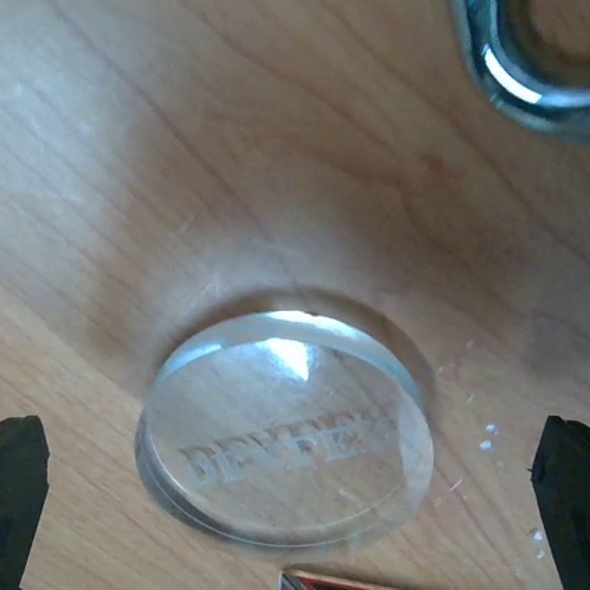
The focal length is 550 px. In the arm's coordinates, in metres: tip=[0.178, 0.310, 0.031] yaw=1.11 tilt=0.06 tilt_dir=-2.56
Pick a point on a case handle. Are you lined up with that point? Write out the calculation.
Case handle: pixel (515, 78)
Where the gripper would land: (295, 380)
Error right in the image ≈ 0.031 m
Error up in the image ≈ 0.061 m
Image right, in the arm's axes = (cos(yaw), sin(yaw)) = (cos(1.11), sin(1.11)) = (0.445, 0.896)
Image up, in the arm's axes = (-sin(yaw), cos(yaw)) = (-0.896, 0.445)
Move = error right × image right + error up × image up = 0.031 × (0.445, 0.896) + 0.061 × (-0.896, 0.445) = (-0.041, 0.055) m
Goal = tip + move = (0.178, 0.310) + (-0.041, 0.055) = (0.137, 0.365) m
Length of the move = √((-0.041)² + 0.055²) = 0.069 m
Lined up (within 0.02 m)? 0.069 ≥ 0.02, so no
